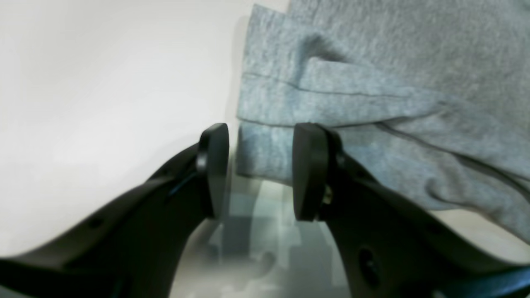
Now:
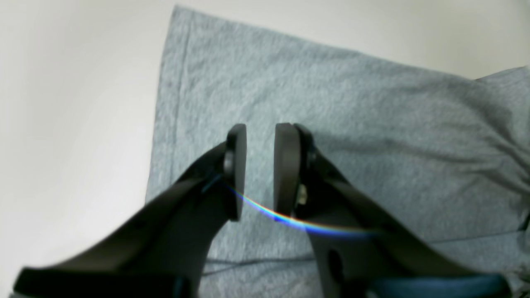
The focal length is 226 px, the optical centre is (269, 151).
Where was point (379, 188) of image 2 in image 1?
[467, 168]
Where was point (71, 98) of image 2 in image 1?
out of view
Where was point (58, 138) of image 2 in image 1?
out of view
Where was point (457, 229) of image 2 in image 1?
[526, 242]
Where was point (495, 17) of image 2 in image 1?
out of view
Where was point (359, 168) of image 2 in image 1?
[453, 135]
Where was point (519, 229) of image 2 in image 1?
out of view
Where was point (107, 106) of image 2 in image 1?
out of view
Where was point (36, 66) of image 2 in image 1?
out of view
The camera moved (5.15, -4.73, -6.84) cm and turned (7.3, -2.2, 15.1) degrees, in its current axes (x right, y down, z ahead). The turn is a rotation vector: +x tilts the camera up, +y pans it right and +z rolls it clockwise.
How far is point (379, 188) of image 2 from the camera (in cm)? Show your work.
In image 1: (467, 168)
Lens distortion: small
With the camera's turn undone = (467, 168) rotated by (-7.3, 2.2, -15.1) degrees = (485, 142)
Shift in x = 485 - 379 = 106 px
Pixels from centre = 485 - 269 = 216 px
Depth = (focal length * move right - pixels from centre * move ahead) / shift = (226 * 5.15 - 216 * (-6.84)) / 106 = (1163.9 - (-1477.44)) / 106 = 2641.34 / 106 = 24.9 cm
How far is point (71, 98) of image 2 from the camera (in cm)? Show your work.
In image 1: out of view, so can't triangulate
Depth by eye ~ 20.0 cm
